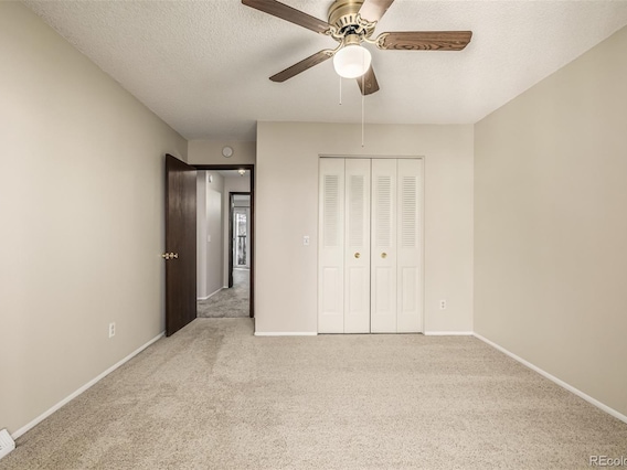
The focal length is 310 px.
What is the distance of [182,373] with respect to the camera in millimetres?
2488

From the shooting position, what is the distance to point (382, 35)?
1612mm

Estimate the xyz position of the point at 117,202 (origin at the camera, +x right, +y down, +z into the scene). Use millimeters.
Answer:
(-1666, -277, 2572)

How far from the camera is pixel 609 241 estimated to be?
2013 millimetres

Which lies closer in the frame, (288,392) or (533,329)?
(288,392)

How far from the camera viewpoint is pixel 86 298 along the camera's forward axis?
2203 millimetres

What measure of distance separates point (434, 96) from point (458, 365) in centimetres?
243

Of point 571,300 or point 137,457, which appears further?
point 571,300

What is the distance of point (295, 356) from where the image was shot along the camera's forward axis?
2.87m

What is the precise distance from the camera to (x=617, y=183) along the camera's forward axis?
1.97m

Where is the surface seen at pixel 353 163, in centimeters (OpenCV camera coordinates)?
(47, -83, 359)

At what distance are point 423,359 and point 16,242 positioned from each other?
3.11 meters

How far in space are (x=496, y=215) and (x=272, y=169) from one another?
2.40 m

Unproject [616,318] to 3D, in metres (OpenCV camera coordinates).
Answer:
(1.91, 0.53, 1.98)

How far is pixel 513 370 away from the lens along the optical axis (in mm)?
2633

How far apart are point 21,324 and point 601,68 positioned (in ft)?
12.8

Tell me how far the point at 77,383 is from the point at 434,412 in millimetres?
2443

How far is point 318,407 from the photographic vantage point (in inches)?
79.6

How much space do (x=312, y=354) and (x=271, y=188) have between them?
1.82 m

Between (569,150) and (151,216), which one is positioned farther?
(151,216)

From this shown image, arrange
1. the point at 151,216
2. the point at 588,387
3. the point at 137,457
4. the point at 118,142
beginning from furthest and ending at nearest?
the point at 151,216, the point at 118,142, the point at 588,387, the point at 137,457

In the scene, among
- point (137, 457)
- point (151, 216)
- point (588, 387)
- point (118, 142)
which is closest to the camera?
point (137, 457)

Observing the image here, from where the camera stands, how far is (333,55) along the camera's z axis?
1761 mm
